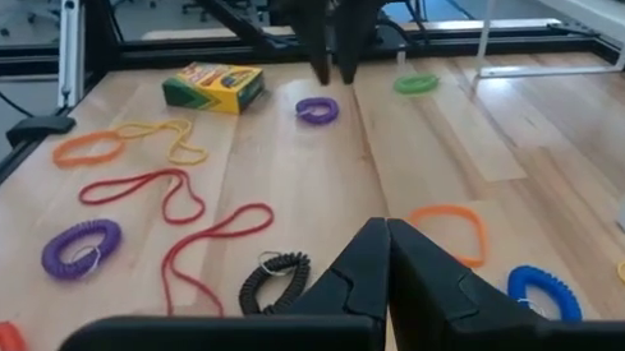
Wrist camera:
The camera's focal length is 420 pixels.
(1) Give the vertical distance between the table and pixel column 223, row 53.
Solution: 15 millimeters
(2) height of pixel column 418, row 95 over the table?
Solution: 0 millimeters
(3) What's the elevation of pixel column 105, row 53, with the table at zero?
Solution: 25 millimeters
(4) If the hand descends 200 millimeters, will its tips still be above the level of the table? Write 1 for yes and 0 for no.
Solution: 0
